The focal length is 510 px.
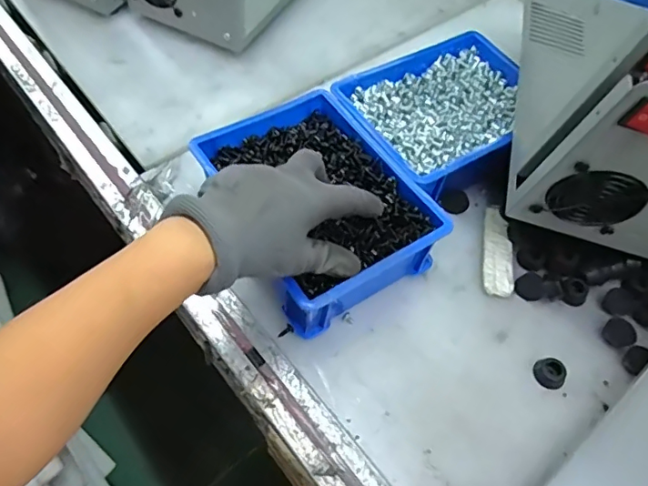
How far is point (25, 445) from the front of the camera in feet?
0.914

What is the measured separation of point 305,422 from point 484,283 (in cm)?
19.5

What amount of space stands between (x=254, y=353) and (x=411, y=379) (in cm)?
12.7

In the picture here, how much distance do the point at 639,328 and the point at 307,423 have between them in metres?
0.290

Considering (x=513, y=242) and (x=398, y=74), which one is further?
(x=398, y=74)

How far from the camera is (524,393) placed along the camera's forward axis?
1.331 feet

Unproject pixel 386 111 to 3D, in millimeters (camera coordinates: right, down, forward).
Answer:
(62, -130, 505)

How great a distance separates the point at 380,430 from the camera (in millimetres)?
382

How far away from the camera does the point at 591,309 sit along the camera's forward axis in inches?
17.45

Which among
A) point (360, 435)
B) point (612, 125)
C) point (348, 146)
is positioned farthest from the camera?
point (348, 146)

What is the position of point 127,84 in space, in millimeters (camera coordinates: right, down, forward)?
(-218, -176, 567)

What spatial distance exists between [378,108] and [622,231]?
0.241 meters

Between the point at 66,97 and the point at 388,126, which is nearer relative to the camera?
the point at 388,126

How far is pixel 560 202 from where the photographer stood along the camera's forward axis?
39.0 cm

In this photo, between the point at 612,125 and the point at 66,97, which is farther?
the point at 66,97

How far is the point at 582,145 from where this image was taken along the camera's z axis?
337 millimetres

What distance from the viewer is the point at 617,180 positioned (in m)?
0.362

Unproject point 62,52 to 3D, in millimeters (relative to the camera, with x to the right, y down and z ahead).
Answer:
(-312, -228, 609)

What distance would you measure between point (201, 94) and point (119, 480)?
0.773 m

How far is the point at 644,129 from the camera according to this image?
1.001 feet

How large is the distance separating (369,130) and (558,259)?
20.4cm

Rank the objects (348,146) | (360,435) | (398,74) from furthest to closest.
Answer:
(398,74), (348,146), (360,435)

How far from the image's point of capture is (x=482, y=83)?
0.534 meters
